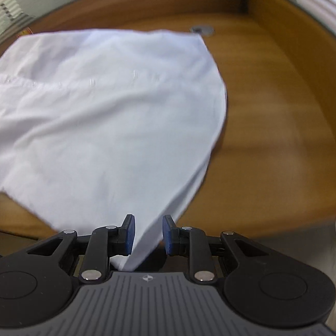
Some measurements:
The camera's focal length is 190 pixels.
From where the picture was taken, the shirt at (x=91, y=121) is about 27 cm away.
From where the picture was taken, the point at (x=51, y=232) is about 22 cm away.
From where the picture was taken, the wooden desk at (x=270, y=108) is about 26 cm away.
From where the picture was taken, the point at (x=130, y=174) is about 23 cm away.
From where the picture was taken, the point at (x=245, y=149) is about 25 cm away.
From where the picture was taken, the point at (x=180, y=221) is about 21 cm away.
